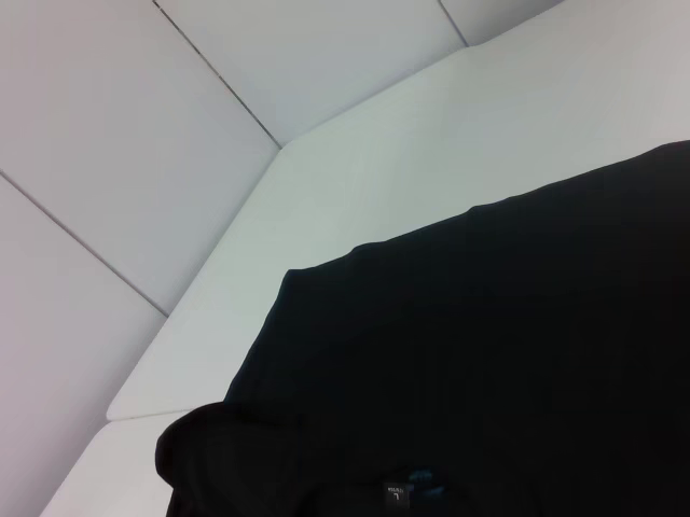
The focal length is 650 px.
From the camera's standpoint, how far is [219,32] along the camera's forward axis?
1.040 meters

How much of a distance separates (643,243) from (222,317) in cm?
53.0

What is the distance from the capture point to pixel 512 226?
546 millimetres

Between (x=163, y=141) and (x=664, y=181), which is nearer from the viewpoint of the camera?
(x=664, y=181)

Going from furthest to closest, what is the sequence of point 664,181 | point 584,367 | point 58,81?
point 58,81, point 664,181, point 584,367

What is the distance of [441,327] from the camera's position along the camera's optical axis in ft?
1.689

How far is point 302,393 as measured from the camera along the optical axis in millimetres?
569

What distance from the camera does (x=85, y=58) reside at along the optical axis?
935 mm

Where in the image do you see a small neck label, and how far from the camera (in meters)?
(401, 493), 0.419 meters

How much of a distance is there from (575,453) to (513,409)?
56mm

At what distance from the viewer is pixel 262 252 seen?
88.9cm

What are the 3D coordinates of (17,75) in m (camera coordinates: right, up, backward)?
(-0.436, 0.242, -0.862)

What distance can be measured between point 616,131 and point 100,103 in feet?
2.326

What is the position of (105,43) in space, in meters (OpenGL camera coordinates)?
(-0.359, 0.317, -0.962)

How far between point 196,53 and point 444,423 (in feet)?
2.752

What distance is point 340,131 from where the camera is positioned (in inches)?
40.84

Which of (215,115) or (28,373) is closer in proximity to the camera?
(28,373)

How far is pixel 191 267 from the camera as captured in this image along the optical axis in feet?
3.318
